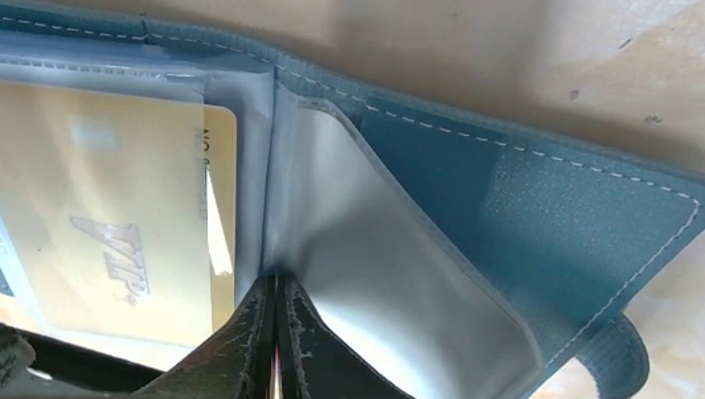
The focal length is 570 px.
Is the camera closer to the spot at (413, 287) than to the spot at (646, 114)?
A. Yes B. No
B

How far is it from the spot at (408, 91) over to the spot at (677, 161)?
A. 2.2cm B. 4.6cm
B

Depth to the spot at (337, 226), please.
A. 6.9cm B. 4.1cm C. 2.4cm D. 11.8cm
D

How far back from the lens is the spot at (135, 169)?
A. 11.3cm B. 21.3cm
A

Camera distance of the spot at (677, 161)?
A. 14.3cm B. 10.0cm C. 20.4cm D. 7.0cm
B

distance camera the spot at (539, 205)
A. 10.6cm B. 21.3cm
A

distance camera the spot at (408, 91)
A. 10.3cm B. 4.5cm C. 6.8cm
A

